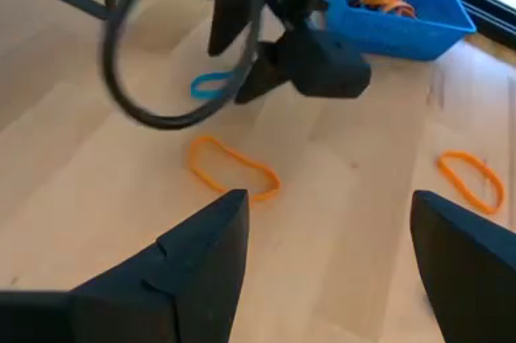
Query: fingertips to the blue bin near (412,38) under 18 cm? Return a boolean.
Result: false
